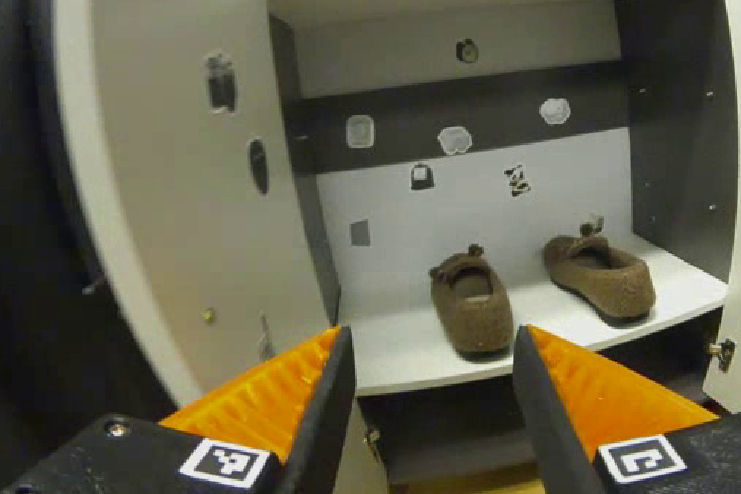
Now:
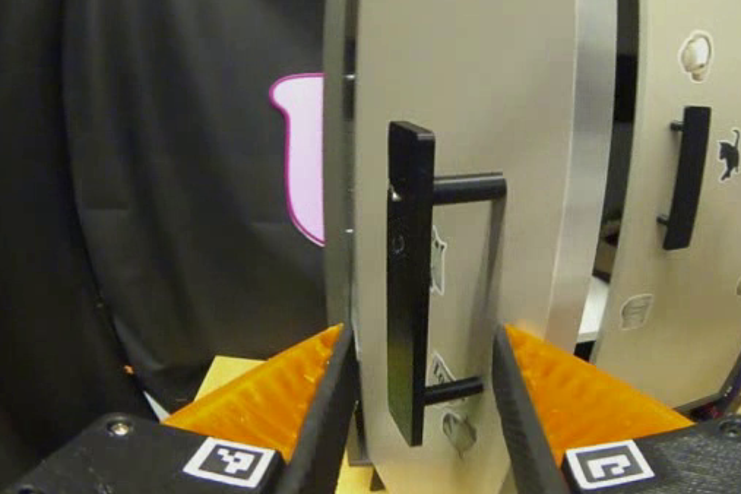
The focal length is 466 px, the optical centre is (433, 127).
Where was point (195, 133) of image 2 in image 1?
hidden
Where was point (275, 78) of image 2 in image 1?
hidden
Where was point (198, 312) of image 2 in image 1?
hidden
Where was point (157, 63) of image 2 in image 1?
hidden
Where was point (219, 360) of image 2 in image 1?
hidden
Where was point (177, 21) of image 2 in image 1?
hidden
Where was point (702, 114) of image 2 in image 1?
moved
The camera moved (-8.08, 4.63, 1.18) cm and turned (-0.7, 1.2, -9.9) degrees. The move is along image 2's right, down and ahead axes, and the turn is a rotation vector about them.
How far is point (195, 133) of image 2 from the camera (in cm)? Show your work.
Same point in image 1: hidden, so can't triangulate
Estimated depth ≈ 62.3 cm
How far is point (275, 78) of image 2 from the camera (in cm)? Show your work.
Same point in image 1: hidden, so can't triangulate
Estimated depth ≈ 64.0 cm
